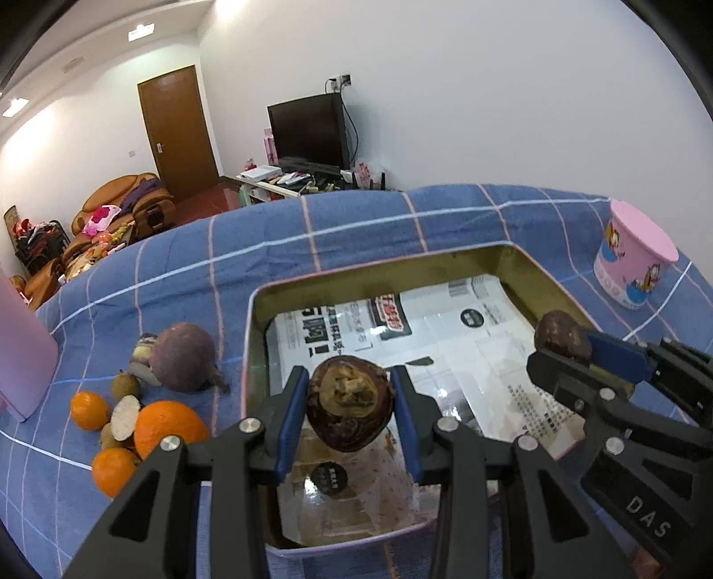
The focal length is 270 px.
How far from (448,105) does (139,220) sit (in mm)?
3020

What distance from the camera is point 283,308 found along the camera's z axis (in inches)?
7.34

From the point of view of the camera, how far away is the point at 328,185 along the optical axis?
1328 mm

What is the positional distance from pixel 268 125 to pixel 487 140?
1926 mm

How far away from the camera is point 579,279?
21.3 centimetres

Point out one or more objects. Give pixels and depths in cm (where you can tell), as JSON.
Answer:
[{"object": "large purple fruit", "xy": [185, 356], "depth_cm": 14.7}, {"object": "pink cartoon cup", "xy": [633, 263]}, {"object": "rectangular tin box", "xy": [256, 321]}, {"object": "dark brown round fruit", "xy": [350, 408], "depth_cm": 9.7}, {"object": "pink container", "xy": [22, 352]}]

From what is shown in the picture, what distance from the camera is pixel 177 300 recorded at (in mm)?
207

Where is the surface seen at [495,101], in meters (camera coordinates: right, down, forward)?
(0.548, -0.757, 0.691)

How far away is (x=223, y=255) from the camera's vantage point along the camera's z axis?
212mm

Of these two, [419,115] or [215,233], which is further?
[419,115]

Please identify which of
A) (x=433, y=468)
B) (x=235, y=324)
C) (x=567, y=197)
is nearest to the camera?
(x=433, y=468)

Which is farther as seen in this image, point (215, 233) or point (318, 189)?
point (318, 189)

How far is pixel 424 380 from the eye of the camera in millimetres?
159

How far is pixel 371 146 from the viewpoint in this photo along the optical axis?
50.94 inches

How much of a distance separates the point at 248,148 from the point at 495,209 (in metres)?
3.019

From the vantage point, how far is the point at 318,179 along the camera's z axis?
1.430 metres

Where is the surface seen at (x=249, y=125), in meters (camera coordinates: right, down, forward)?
(-1.012, -1.820, 2.209)

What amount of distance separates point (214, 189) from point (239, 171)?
0.853 metres
